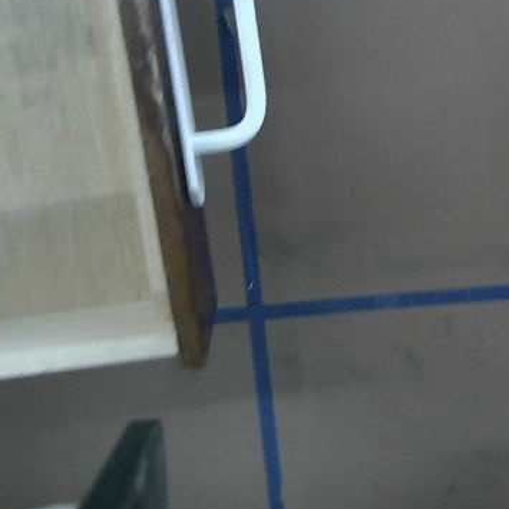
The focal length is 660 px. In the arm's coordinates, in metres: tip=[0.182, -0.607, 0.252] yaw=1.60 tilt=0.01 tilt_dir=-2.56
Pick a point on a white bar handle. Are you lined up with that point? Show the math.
White bar handle: pixel (225, 139)
Where the gripper would land: (336, 247)
Gap right in the picture ≈ -0.045 m
Gap up in the picture ≈ 0.069 m
Picture right, in the arm's axes = (cos(yaw), sin(yaw)) = (cos(1.60), sin(1.60)) = (-0.029, 1.000)
Picture up, in the arm's axes = (-sin(yaw), cos(yaw)) = (-1.000, -0.029)
Move = gap right · picture right + gap up · picture up = -0.045 · (-0.029, 1.000) + 0.069 · (-1.000, -0.029) = (-0.068, -0.047) m
Goal = tip + move = (0.182, -0.607) + (-0.068, -0.047) = (0.114, -0.654) m
Length of the move = √((-0.068)² + (-0.047)²) = 0.083 m
Lined up (within 0.02 m)? 0.083 ≥ 0.02, so no
